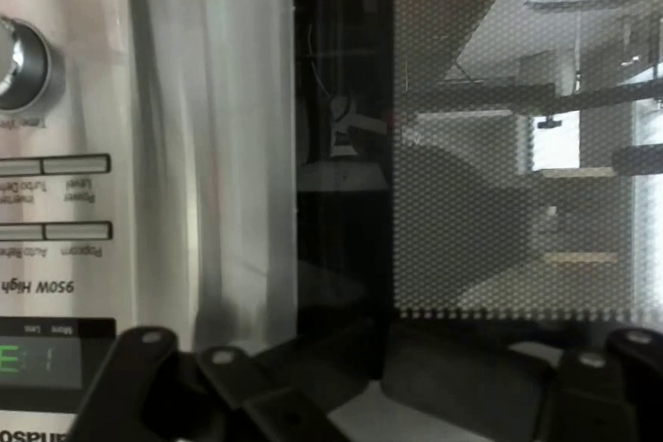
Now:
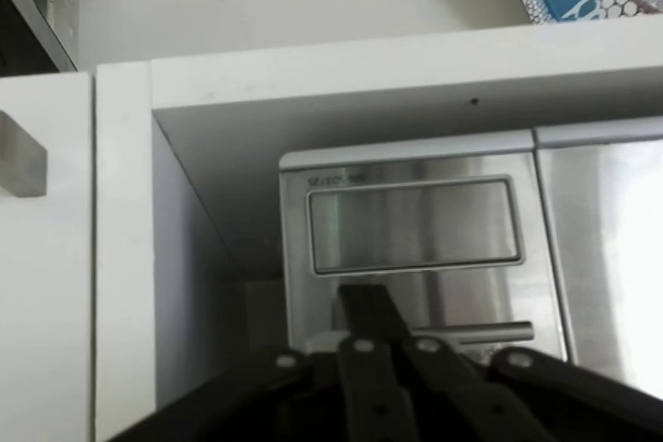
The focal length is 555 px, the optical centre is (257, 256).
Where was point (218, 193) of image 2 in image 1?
out of view
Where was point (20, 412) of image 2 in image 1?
out of view
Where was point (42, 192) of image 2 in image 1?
out of view
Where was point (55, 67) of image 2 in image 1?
out of view
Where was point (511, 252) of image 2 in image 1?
out of view
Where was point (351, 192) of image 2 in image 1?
out of view
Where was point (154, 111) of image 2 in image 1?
out of view
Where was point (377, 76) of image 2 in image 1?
out of view
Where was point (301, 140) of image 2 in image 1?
out of view
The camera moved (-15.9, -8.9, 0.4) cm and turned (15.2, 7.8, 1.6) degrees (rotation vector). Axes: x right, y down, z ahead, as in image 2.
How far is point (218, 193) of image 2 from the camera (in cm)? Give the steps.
Same point in image 1: out of view, so can't triangulate
Estimated depth: about 26.6 cm
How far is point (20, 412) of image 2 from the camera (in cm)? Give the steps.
Same point in image 1: out of view, so can't triangulate
Estimated depth: about 17.0 cm
